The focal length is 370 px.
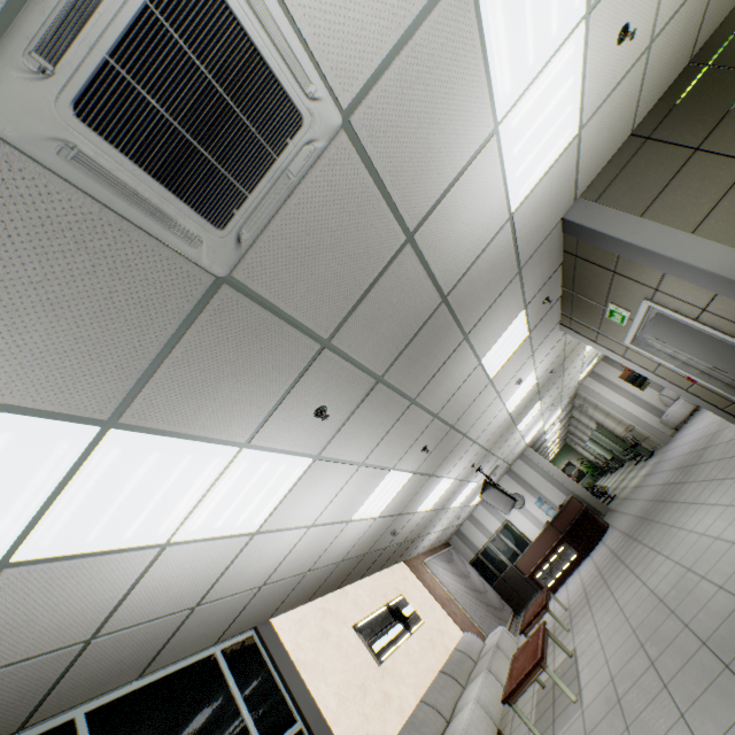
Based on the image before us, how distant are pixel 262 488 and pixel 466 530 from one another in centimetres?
1353

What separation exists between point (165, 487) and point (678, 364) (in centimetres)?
665

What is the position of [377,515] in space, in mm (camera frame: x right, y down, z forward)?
(164, 2485, 6188)

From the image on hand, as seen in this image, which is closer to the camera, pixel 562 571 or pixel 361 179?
pixel 361 179

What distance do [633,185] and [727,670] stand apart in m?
4.48

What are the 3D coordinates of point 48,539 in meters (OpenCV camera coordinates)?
(-1.83, 0.99, 2.11)

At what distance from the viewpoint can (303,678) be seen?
5.14 metres

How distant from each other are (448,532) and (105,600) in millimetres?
12462

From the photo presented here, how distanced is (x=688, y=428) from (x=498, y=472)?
5800 mm

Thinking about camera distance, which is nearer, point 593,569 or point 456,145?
point 456,145

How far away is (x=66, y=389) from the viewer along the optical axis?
5.61ft

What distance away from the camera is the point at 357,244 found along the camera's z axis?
240 cm

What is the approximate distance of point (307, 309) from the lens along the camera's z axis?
8.00 ft

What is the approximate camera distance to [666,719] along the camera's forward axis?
2.88 m

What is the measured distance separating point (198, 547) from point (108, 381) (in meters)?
2.01

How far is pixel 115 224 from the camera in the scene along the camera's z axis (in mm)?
1476

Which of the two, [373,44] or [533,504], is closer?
[373,44]

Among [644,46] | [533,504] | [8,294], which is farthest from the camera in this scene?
[533,504]

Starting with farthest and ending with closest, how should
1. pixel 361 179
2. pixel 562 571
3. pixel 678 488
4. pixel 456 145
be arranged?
pixel 562 571, pixel 678 488, pixel 456 145, pixel 361 179

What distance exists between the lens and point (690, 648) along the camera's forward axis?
10.7 ft

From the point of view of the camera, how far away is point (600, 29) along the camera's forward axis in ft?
9.20

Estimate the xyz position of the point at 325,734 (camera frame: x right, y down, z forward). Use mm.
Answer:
(-530, 4637, 4645)

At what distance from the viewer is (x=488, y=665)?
6.94 meters
